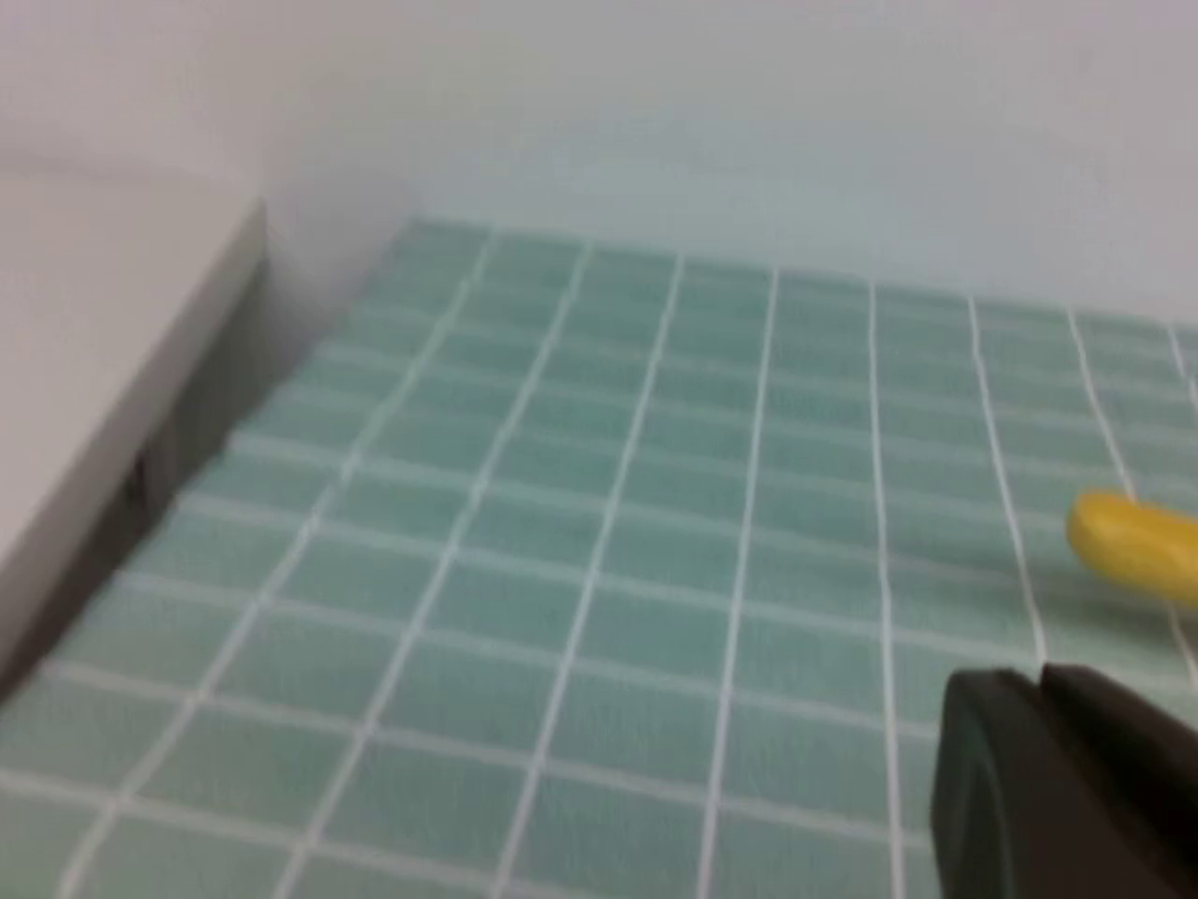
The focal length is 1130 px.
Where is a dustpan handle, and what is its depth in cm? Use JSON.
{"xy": [1135, 544], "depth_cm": 32.8}
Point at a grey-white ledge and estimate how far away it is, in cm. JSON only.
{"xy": [92, 373], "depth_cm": 49.8}
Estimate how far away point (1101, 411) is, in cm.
53.4
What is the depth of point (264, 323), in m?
0.700
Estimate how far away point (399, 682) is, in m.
0.356
